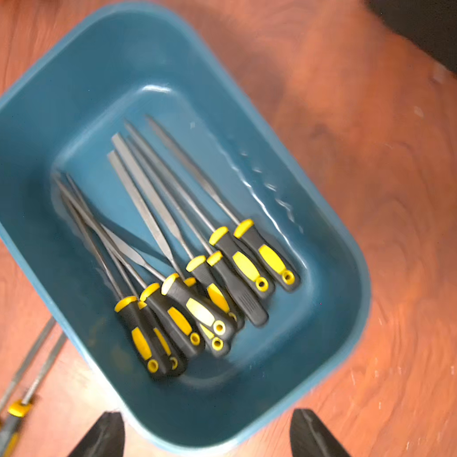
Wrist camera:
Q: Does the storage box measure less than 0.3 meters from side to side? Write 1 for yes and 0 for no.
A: 1
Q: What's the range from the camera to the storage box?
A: 0.223 meters
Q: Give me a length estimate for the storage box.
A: 0.246 meters
